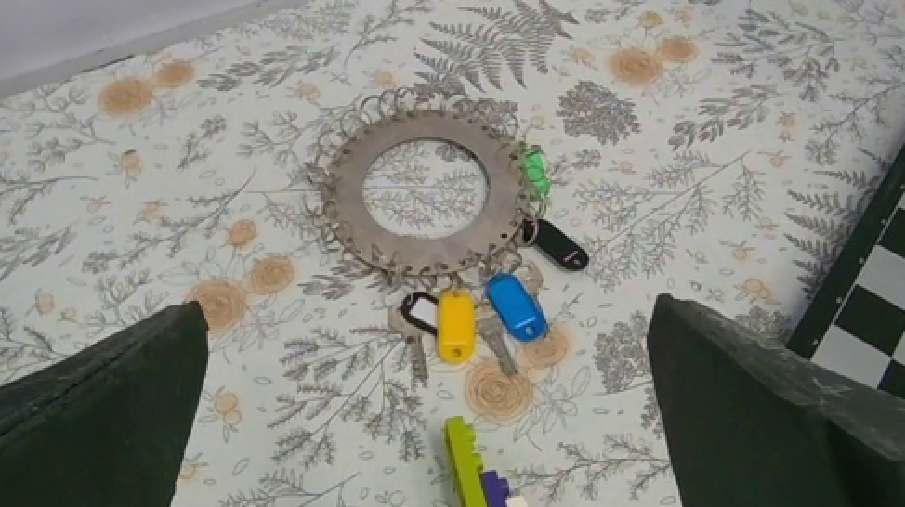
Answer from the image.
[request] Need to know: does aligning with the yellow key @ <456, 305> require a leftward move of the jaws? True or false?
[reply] false
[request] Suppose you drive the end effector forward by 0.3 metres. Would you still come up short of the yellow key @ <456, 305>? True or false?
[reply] false
